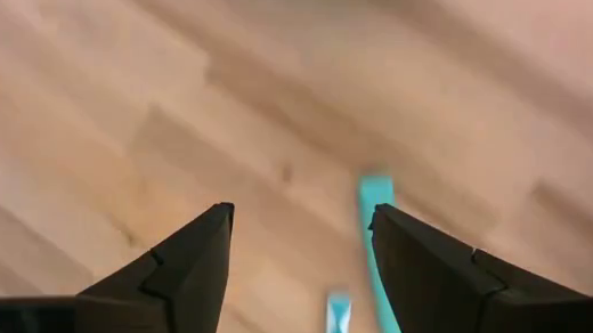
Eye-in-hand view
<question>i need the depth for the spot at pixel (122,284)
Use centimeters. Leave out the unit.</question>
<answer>6.1</answer>
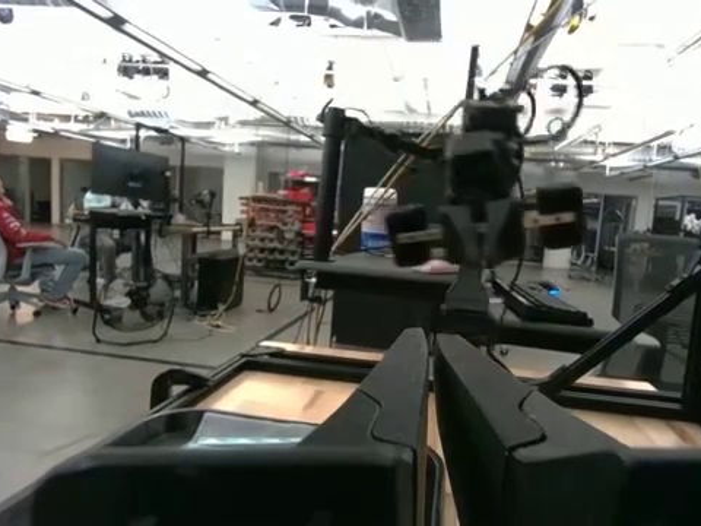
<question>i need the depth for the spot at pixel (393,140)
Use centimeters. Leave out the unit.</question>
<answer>140.1</answer>
